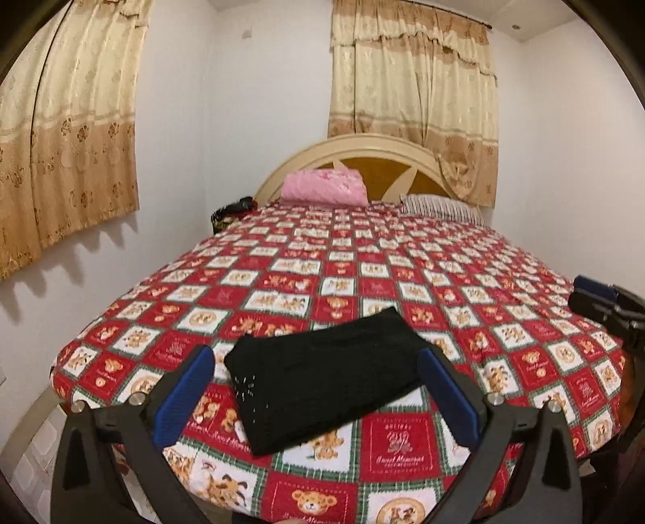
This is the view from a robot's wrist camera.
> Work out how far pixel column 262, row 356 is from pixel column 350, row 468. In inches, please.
7.2 in or so.
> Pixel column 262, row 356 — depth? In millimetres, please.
Roughly 312 mm from the viewpoint.
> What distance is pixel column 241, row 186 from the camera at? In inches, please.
77.1 in from the camera.
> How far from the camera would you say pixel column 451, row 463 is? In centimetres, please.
Somewhere near 18.8 cm.
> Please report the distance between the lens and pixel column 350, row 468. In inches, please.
About 7.9 in from the camera.
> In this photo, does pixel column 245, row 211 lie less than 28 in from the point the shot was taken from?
no
